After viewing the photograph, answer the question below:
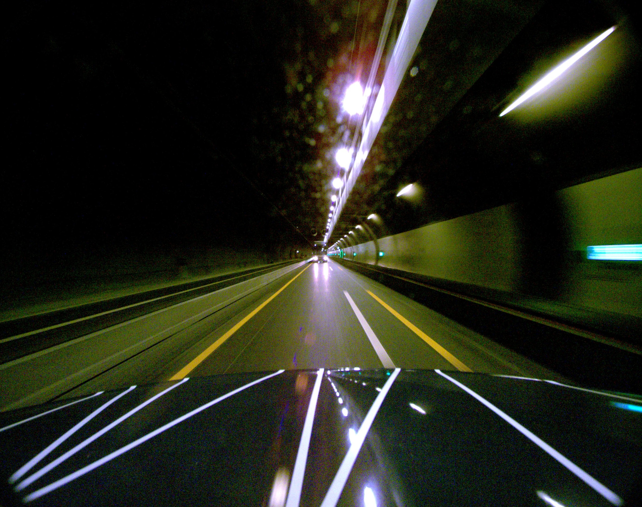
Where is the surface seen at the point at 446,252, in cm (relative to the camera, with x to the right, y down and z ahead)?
(650, -20, 1179)

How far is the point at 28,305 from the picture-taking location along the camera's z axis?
774cm

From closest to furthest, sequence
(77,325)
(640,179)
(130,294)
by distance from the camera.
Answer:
1. (640,179)
2. (77,325)
3. (130,294)

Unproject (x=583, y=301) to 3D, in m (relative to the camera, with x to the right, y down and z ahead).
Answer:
(6.30, 1.09, 5.43)

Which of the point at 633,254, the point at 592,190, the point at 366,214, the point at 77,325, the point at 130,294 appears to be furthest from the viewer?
the point at 366,214

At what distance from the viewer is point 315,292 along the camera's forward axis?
31.6 feet

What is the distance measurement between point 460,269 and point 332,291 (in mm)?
6077

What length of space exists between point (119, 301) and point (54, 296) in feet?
6.50

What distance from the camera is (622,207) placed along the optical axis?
15.5 feet

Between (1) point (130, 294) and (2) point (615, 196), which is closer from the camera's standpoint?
(2) point (615, 196)

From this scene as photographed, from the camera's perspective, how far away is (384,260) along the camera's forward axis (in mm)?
23583

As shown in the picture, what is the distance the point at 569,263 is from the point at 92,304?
50.9 ft

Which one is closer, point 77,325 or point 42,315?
point 77,325

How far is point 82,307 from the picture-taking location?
8.19 metres

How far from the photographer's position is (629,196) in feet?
15.0

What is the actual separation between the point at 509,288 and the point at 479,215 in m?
2.94

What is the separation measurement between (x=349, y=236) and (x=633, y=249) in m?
38.9

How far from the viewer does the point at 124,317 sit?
261 inches

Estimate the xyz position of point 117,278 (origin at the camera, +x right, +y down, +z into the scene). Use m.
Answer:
(-10.22, 1.13, 11.27)

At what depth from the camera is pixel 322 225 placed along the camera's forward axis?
168 feet

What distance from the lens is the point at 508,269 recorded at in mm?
7793

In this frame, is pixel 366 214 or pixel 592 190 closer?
pixel 592 190

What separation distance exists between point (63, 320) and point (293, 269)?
16.3 m
